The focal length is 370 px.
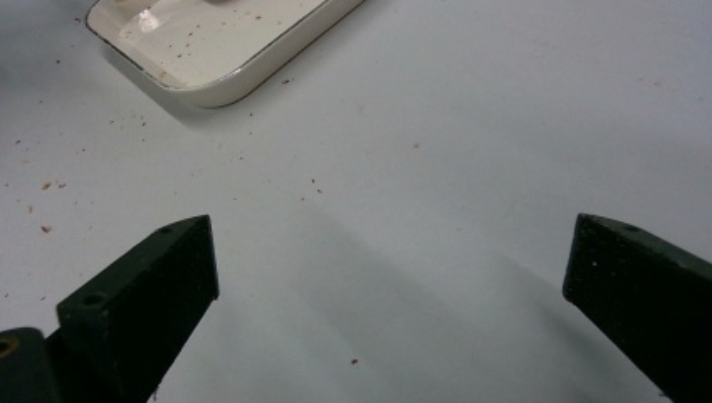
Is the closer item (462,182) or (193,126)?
(462,182)

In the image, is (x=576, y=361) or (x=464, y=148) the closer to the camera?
(x=576, y=361)

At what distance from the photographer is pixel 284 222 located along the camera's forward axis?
5.56 inches

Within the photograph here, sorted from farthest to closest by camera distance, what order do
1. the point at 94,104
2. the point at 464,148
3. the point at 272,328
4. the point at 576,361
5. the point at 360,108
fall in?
the point at 94,104 → the point at 360,108 → the point at 464,148 → the point at 272,328 → the point at 576,361

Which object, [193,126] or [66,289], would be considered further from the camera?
[193,126]

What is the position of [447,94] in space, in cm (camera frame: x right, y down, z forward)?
(4.0, -4.6, 15.9)

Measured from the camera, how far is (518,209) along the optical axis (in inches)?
4.95

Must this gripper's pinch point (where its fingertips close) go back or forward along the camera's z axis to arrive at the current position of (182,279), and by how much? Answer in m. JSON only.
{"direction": "back", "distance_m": 0.038}

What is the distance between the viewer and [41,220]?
166 millimetres

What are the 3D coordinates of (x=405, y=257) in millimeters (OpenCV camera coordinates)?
(17, 19, 124)

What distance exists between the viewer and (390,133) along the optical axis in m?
0.154

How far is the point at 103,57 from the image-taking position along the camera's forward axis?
232mm

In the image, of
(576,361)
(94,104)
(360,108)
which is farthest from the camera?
(94,104)

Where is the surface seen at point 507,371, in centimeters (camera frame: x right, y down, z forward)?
(4.3, 4.8, 10.1)

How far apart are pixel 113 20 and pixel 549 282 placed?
292 mm

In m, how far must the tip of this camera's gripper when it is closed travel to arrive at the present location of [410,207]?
0.025

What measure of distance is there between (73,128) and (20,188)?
4.0 centimetres

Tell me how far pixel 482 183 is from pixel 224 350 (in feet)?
0.349

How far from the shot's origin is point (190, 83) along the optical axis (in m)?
0.195

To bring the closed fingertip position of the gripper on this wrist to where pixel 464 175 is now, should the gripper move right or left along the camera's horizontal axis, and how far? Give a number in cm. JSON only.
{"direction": "right", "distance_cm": 3.2}

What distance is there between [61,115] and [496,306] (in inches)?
9.70

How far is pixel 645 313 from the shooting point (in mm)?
67

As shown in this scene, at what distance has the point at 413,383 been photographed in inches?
4.10

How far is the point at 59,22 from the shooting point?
0.270 metres

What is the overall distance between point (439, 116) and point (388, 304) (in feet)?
0.269

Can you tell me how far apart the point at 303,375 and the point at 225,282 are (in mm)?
44

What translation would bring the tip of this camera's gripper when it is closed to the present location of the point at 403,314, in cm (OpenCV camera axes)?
(0.6, 2.9, 0.2)
